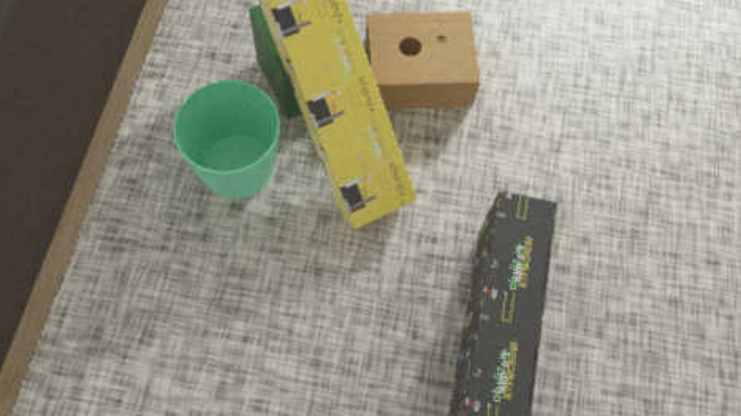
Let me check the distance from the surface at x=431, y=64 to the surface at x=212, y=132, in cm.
24.0 cm
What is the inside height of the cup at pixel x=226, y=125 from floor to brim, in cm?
9.2 cm
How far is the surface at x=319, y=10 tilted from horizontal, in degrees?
38 deg
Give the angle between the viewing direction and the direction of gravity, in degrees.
21 deg
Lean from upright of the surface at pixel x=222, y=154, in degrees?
90 deg
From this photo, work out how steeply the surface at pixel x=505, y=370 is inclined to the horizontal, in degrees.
0 deg
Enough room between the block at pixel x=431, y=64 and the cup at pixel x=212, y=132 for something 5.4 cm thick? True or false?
true
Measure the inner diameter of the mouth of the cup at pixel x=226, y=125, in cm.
9.5 cm
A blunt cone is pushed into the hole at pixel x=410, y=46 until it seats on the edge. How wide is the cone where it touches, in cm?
2.5 cm
